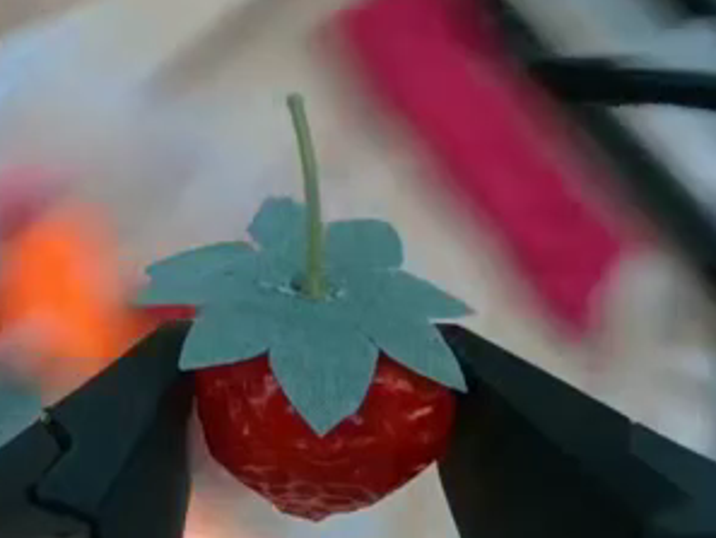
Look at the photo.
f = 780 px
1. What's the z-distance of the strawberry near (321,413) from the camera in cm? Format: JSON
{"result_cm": 8.5}
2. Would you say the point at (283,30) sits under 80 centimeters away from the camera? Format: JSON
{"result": true}
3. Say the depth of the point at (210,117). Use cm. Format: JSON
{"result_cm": 34.6}
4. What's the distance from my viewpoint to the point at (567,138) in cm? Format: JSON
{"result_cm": 53.4}
